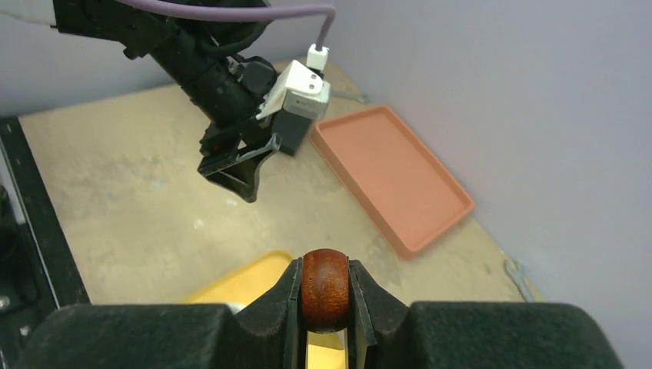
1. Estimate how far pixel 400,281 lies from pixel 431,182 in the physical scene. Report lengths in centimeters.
25.6
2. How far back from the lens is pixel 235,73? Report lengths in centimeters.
33.8
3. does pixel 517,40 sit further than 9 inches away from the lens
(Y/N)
Y
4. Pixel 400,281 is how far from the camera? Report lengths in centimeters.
62.1
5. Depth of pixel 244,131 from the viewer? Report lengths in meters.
0.346
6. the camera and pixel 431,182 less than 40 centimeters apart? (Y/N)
N
